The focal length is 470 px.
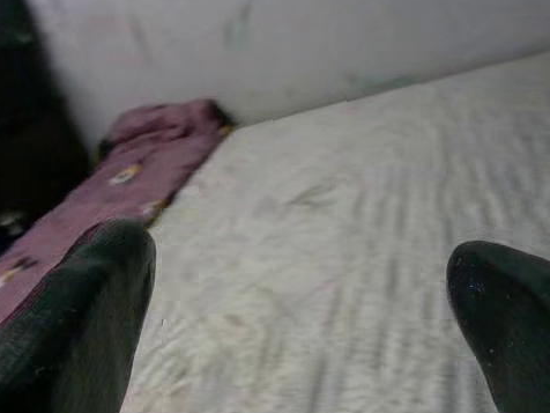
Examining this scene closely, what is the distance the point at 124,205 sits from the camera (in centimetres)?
113.5

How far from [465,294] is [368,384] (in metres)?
0.419

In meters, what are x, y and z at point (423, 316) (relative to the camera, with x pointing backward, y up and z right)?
(-0.535, -0.126, 0.170)

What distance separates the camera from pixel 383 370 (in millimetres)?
486

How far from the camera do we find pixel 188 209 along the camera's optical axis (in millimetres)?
1047

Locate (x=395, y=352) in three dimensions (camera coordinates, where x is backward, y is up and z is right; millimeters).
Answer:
(-503, -158, 130)

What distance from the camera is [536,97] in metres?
0.923

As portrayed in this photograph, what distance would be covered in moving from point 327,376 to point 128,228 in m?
0.457

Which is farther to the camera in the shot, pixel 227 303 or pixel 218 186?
pixel 218 186

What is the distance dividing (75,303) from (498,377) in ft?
0.245

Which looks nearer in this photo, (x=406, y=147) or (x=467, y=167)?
(x=467, y=167)

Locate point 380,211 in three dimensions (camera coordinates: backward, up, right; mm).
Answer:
(-762, -8, 170)

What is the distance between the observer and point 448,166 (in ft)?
2.673

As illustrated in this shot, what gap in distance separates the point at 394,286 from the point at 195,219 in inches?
20.16

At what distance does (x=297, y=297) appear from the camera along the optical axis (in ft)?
2.104

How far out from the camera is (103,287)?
7.3 cm

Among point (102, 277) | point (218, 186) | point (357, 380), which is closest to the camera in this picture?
point (102, 277)

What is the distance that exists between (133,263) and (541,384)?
72 millimetres

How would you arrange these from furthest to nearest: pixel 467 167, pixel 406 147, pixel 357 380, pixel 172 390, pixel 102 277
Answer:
pixel 406 147
pixel 467 167
pixel 172 390
pixel 357 380
pixel 102 277

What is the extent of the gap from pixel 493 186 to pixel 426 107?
0.409 metres

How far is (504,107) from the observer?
0.936 m

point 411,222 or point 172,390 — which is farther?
point 411,222

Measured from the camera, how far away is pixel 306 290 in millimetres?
649
